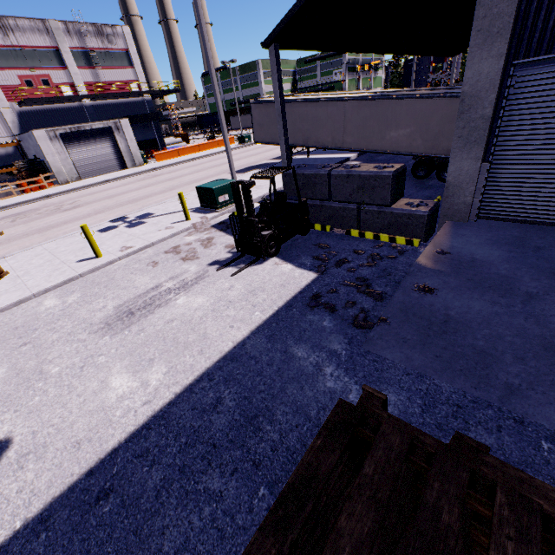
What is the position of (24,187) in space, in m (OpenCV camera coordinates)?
(-23.27, -8.26, 25.55)

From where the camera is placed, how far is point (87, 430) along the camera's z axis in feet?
13.7

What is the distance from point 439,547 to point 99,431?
15.0ft

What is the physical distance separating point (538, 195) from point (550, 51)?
2896 mm

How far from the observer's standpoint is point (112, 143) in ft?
99.6

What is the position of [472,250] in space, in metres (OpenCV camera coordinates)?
(4.44, -0.62, 6.33)

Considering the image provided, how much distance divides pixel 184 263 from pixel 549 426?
851cm

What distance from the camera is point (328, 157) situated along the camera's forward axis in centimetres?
2064

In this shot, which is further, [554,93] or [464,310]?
[554,93]

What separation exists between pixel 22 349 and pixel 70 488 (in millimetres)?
4081

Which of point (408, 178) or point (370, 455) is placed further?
point (408, 178)

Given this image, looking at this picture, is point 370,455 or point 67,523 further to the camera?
point 67,523

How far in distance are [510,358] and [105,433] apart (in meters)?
6.07

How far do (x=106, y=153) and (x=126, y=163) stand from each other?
2.03 m

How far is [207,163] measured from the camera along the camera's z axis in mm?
28844

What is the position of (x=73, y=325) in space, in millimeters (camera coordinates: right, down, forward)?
(-4853, 1144, 6594)

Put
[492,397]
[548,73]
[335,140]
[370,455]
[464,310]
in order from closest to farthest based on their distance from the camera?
[370,455], [492,397], [464,310], [548,73], [335,140]

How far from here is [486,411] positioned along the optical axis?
3.62 m

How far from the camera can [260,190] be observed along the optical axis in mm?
14820

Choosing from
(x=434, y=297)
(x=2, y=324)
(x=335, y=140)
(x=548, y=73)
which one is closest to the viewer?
(x=434, y=297)

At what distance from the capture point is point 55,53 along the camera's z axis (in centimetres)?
3086

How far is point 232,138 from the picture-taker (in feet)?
136

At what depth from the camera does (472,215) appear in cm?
757
